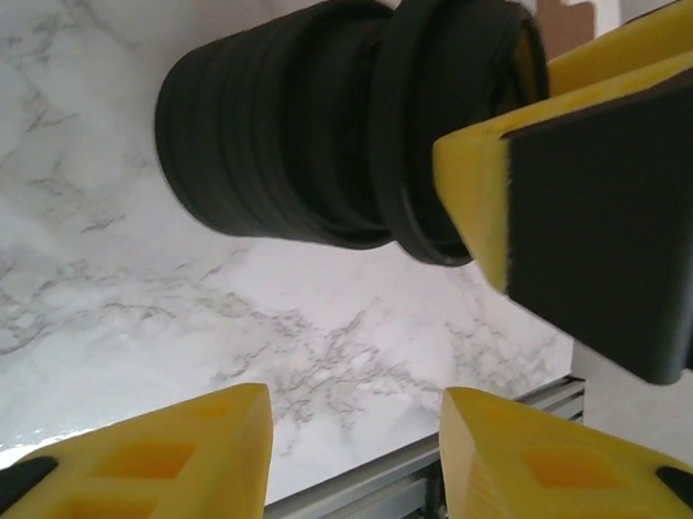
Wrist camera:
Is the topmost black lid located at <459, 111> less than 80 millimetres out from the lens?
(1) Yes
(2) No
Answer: 2
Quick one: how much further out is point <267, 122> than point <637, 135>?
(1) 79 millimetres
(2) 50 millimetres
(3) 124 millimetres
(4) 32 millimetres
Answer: 1
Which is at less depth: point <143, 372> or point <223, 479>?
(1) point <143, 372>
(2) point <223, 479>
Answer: 2
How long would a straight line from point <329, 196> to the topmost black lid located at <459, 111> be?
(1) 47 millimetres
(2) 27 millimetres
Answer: 1
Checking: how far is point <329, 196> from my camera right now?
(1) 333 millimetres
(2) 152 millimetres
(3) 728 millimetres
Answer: 2
